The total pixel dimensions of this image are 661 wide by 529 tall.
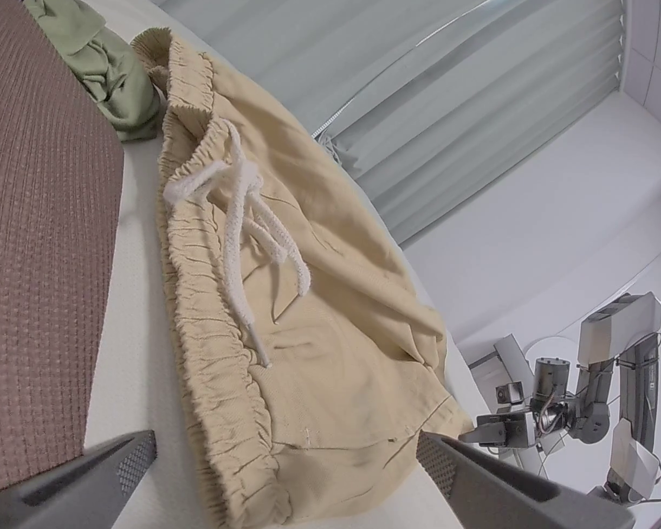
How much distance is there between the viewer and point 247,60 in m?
0.943

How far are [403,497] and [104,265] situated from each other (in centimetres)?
22.1

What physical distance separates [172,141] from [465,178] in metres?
2.215

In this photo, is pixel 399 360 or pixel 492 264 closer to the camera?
pixel 399 360

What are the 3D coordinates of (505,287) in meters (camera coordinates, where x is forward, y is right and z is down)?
(2.062, 1.377, 0.148)

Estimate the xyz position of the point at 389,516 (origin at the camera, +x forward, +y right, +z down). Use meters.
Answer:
(0.130, 0.042, 0.148)

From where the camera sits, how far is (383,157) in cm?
161.3

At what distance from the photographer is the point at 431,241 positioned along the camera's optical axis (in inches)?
91.38

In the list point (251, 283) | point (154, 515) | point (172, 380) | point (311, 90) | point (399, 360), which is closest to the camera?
point (154, 515)

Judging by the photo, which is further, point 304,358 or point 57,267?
point 304,358

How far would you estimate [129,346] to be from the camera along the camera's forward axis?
78 mm

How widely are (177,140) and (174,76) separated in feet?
0.139

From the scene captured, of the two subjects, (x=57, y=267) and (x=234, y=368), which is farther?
(x=234, y=368)

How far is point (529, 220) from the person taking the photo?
2.014 meters

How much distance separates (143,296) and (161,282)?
0.044 ft

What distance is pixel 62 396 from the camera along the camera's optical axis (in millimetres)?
44

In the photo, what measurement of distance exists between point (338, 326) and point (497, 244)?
231.4 centimetres

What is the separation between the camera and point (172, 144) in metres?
0.128

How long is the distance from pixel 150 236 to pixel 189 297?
42mm

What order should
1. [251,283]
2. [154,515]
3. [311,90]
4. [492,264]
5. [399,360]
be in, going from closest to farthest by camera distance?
[154,515] < [251,283] < [399,360] < [311,90] < [492,264]

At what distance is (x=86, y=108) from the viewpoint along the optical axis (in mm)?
90

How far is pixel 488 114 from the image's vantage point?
1573 mm

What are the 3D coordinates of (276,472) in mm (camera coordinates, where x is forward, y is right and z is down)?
(87, -18, 77)
